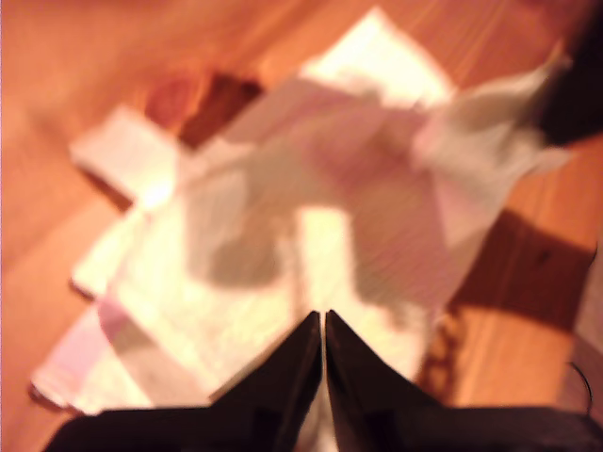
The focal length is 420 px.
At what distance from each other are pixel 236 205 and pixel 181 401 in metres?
0.08

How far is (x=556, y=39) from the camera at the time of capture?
364mm

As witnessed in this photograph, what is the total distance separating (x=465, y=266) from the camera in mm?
230

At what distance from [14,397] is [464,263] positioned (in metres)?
0.20

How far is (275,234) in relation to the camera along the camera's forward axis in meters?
0.18

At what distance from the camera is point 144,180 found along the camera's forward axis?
177 mm

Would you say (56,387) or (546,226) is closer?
(56,387)

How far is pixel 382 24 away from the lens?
0.922ft

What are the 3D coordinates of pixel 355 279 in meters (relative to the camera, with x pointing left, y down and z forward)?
(-0.019, 0.020, 0.190)

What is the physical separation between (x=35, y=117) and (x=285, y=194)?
106 mm

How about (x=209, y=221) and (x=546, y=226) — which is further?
(x=546, y=226)

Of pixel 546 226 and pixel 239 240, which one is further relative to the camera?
pixel 546 226

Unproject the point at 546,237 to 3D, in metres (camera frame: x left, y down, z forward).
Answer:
(-0.145, 0.002, 0.264)

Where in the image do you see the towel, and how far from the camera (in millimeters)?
(311, 217), 189 millimeters

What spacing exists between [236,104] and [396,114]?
8.9 cm

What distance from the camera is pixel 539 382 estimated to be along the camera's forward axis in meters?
0.22

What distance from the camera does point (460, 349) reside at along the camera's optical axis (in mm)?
210

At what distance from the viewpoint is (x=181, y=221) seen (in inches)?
6.67
